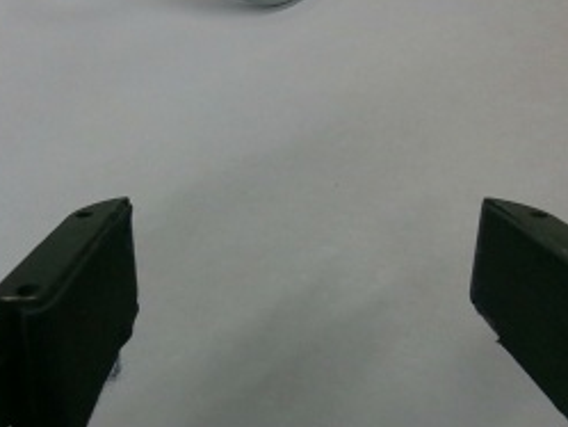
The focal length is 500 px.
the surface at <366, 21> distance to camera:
0.202 m.
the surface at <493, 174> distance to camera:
0.167 m.
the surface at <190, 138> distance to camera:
0.192 m.
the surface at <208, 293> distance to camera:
0.165 m.
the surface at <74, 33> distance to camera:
0.224 m.
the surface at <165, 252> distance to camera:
0.173 m.
